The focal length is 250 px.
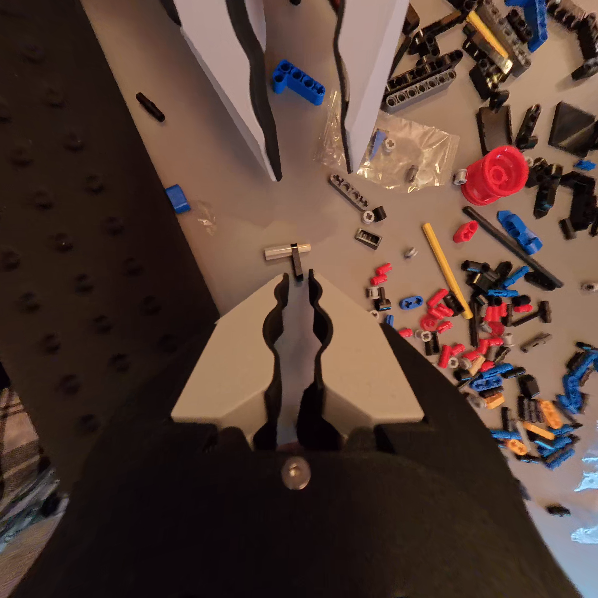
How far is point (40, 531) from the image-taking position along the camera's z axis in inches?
29.42

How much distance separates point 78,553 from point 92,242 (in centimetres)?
12.6

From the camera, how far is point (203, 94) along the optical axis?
0.491ft

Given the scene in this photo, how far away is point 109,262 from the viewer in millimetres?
124

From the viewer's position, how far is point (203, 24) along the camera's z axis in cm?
8.7

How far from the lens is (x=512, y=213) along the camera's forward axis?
7.14 inches

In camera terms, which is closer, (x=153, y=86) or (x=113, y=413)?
(x=113, y=413)

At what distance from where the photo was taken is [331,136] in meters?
0.161

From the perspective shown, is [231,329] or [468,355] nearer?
[231,329]

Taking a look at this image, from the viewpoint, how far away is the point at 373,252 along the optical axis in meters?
0.166

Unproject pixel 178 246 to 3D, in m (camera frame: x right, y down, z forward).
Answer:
(-0.066, -0.029, 0.138)

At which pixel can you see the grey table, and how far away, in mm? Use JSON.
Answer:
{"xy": [245, 210], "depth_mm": 154}

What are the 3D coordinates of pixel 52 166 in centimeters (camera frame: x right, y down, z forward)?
(-11.8, -6.3, 12.0)

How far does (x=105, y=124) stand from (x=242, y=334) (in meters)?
0.133

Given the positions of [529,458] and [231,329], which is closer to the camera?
[231,329]

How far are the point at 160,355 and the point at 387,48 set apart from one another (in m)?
0.159

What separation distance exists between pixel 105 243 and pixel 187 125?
8.4cm

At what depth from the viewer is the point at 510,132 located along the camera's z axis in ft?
0.580
